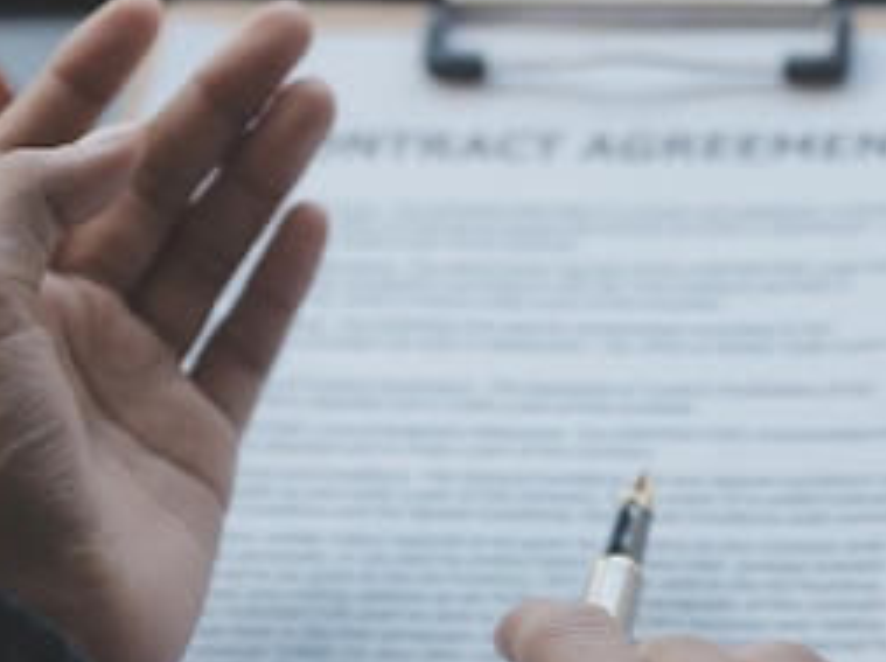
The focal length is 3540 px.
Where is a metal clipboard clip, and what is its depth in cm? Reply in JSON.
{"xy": [642, 29], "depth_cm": 86.5}
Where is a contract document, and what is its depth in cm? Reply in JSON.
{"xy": [506, 474], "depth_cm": 77.5}
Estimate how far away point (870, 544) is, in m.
0.75
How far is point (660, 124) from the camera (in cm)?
84.4
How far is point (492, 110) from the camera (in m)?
0.85
